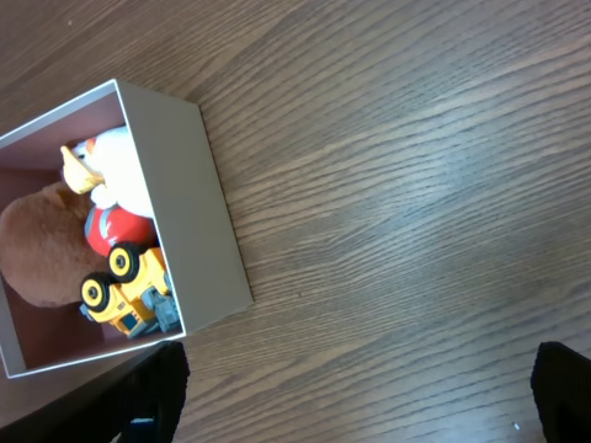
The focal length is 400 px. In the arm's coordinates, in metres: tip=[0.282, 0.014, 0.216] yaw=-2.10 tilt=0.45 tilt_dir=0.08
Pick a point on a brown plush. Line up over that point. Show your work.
Brown plush: at (46, 256)
Going straight down, the gripper lands at: (433, 247)
Offset right in the image ≈ -0.317 m
Offset up in the image ≈ -0.011 m
Image right, in the arm's axes = (cos(yaw), sin(yaw)) = (cos(-2.10), sin(-2.10)) = (-0.505, -0.863)
Image up, in the arm's axes = (-sin(yaw), cos(yaw)) = (0.863, -0.505)
Move = offset right × image right + offset up × image up = -0.317 × (-0.505, -0.863) + (-0.011) × (0.863, -0.505) = (0.151, 0.279) m
Target = tip + move = (0.282, 0.014) + (0.151, 0.279) = (0.433, 0.293) m
Length of the move = √(0.151² + 0.279²) = 0.317 m
Already lined up (within 0.02 m)? 0.317 ≥ 0.02, so no
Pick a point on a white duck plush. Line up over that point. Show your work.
White duck plush: at (101, 171)
Going straight down, the gripper lands at: (433, 247)
Offset right in the image ≈ -0.279 m
Offset up in the image ≈ 0.061 m
Image right, in the arm's axes = (cos(yaw), sin(yaw)) = (cos(-2.10), sin(-2.10)) = (-0.505, -0.863)
Image up, in the arm's axes = (-sin(yaw), cos(yaw)) = (0.863, -0.505)
Move = offset right × image right + offset up × image up = -0.279 × (-0.505, -0.863) + 0.061 × (0.863, -0.505) = (0.194, 0.210) m
Target = tip + move = (0.282, 0.014) + (0.194, 0.210) = (0.476, 0.224) m
Length of the move = √(0.194² + 0.210²) = 0.286 m
Already lined up (within 0.02 m)? 0.286 ≥ 0.02, so no
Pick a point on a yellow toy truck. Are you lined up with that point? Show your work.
Yellow toy truck: at (126, 294)
Going straight down, the gripper lands at: (433, 247)
Offset right in the image ≈ -0.249 m
Offset up in the image ≈ -0.044 m
Image right, in the arm's axes = (cos(yaw), sin(yaw)) = (cos(-2.10), sin(-2.10)) = (-0.505, -0.863)
Image up, in the arm's axes = (-sin(yaw), cos(yaw)) = (0.863, -0.505)
Move = offset right × image right + offset up × image up = -0.249 × (-0.505, -0.863) + (-0.044) × (0.863, -0.505) = (0.088, 0.237) m
Target = tip + move = (0.282, 0.014) + (0.088, 0.237) = (0.370, 0.251) m
Length of the move = √(0.088² + 0.237²) = 0.253 m
Lined up (within 0.02 m)? 0.253 ≥ 0.02, so no
